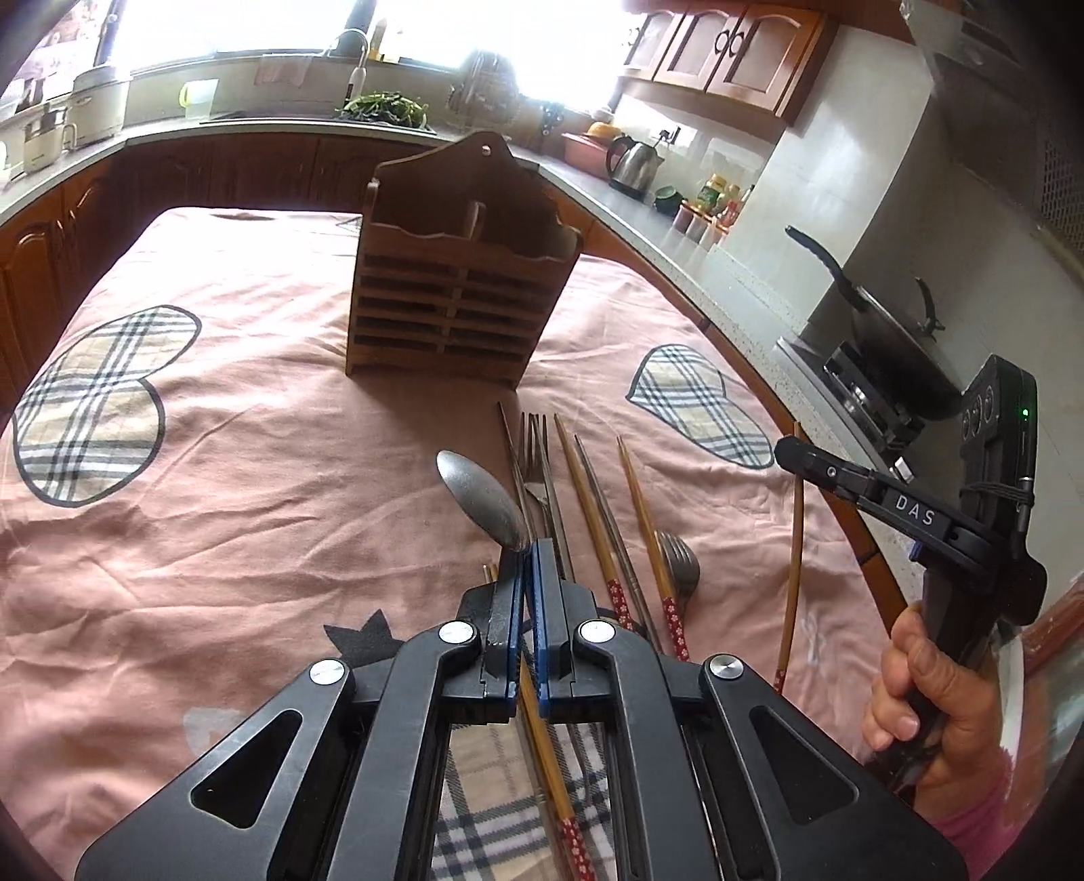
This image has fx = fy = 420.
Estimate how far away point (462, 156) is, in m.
0.244
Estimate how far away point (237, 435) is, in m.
0.212
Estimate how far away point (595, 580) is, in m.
0.239
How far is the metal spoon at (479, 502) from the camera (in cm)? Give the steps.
Actual size ≈ 1.3 cm
Edges: (465, 514), (501, 485)
Apparent size = √((501 − 465)² + (514 − 485)²) = 46 px
Depth = focal length × actual size / apparent size = 420 × 1.3 / 46 = 11.9 cm
